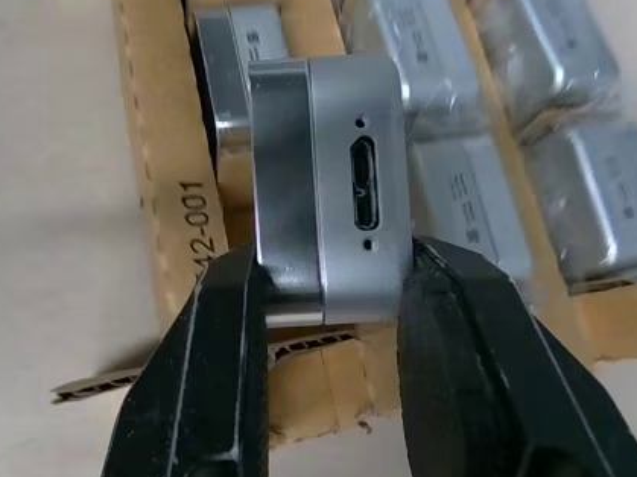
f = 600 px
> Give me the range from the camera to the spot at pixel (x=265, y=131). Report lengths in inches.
Close to 3.6 in.
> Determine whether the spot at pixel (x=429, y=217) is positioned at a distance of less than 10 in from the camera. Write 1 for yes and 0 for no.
1
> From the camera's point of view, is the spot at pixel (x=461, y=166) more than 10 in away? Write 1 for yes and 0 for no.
0
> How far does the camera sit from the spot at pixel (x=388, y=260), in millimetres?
Roughly 90 mm.
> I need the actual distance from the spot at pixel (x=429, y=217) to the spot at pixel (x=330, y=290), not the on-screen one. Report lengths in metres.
Roughly 0.069 m in a straight line.
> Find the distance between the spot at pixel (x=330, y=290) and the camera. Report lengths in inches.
Estimated at 3.5 in.
